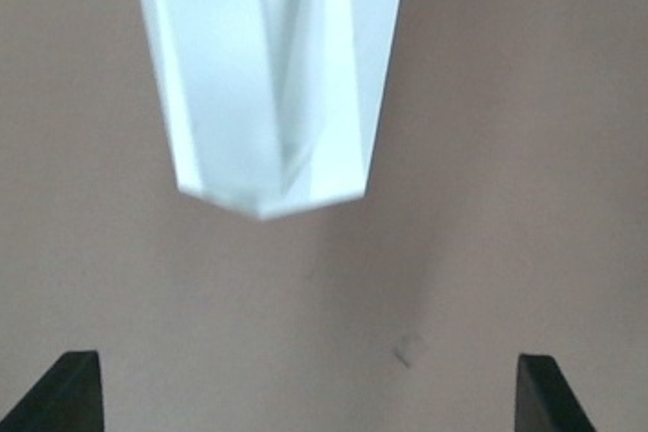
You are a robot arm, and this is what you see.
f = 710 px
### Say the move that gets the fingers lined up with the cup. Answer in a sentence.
Go 2 centimetres left and 10 centimetres up.

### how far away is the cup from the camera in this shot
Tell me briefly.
23 centimetres.

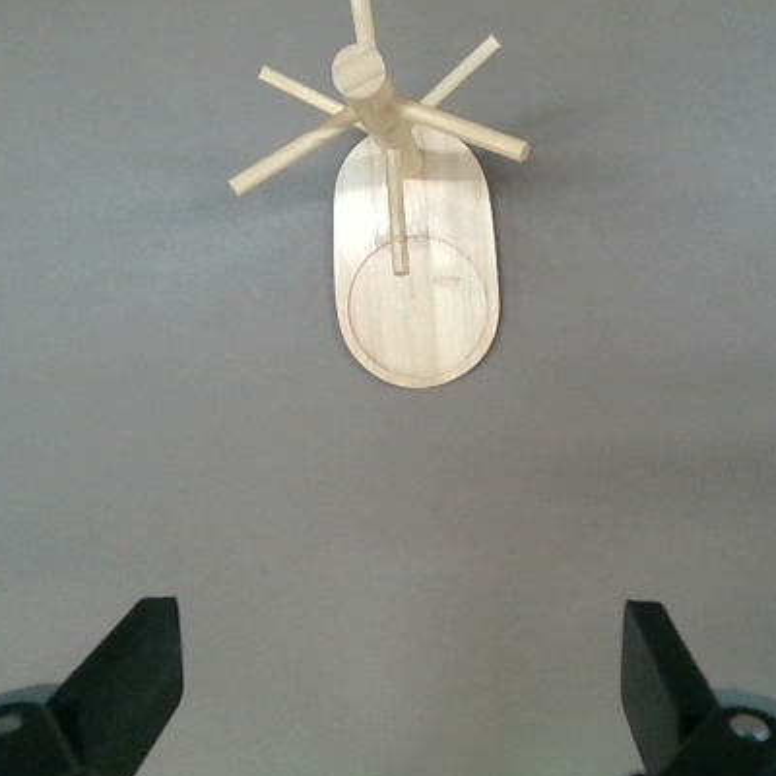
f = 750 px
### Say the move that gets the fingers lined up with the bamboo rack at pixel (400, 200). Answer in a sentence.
Go 2 centimetres left and 14 centimetres up.

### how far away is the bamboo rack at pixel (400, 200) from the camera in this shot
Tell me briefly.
48 centimetres.

